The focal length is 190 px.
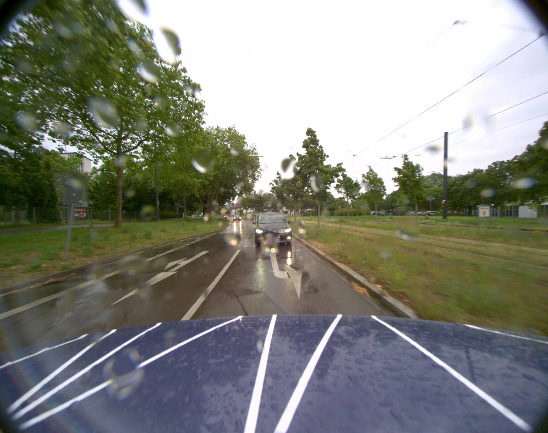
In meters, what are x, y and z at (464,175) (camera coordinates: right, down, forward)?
(38.07, -8.62, 38.62)

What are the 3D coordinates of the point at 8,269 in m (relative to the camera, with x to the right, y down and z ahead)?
(-7.27, 1.38, 5.24)

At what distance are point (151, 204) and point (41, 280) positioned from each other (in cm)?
2767

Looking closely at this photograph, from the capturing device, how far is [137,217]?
28.7m

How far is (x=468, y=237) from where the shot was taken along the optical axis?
10500mm

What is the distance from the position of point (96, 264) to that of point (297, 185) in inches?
572

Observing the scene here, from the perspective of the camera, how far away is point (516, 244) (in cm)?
836

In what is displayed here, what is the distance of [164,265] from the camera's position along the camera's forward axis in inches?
268

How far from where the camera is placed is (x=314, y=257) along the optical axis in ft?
23.2

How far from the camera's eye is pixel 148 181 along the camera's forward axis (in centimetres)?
2913

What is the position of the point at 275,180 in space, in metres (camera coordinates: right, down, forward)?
(0.07, -5.24, 26.29)

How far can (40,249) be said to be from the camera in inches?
277

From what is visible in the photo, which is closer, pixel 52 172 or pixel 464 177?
pixel 52 172

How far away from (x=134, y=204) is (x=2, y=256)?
2292 centimetres

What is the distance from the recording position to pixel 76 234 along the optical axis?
10.7 m

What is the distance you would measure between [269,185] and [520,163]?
31721 millimetres

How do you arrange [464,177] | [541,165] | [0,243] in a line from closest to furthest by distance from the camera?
[0,243]
[541,165]
[464,177]

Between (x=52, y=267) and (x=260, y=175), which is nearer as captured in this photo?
(x=52, y=267)

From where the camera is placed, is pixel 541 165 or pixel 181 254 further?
pixel 541 165

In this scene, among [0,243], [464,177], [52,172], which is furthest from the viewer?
[464,177]

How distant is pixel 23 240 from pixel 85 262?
16.0 feet

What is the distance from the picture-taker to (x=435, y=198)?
178 ft

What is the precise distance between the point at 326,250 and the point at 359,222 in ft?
53.7
